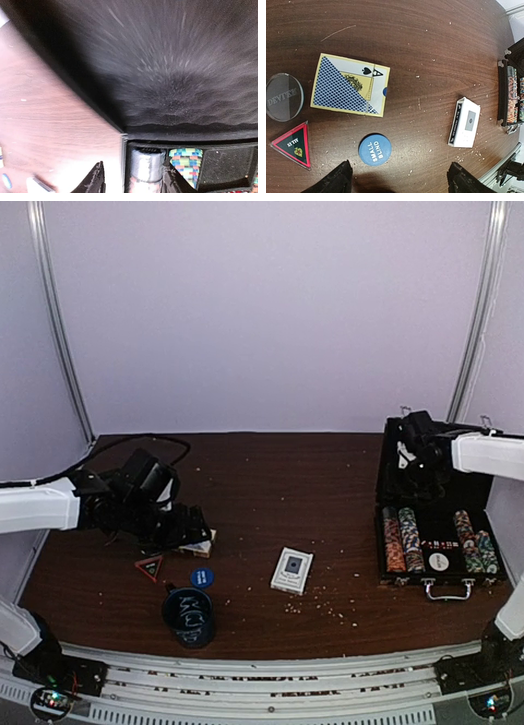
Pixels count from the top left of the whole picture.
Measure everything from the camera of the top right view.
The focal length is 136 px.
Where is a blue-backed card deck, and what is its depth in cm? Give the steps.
Position in the image: (348, 86)
Edge pixels: (346, 112), (355, 59)
Apparent span = sqrt((355 - 346)**2 + (112 - 59)**2) = 54 px
Actual span ~ 6.4 cm
Distance = focal length * actual span / apparent span = 136 * 6.4 / 54 = 16.1 cm
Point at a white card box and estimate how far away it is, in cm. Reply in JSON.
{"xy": [465, 128], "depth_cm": 23.7}
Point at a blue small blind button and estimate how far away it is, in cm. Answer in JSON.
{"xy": [375, 149], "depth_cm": 18.3}
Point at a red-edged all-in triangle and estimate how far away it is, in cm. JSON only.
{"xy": [294, 142], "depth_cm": 13.5}
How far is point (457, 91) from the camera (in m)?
0.254
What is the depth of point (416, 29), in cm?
21.3
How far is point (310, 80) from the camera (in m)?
0.149
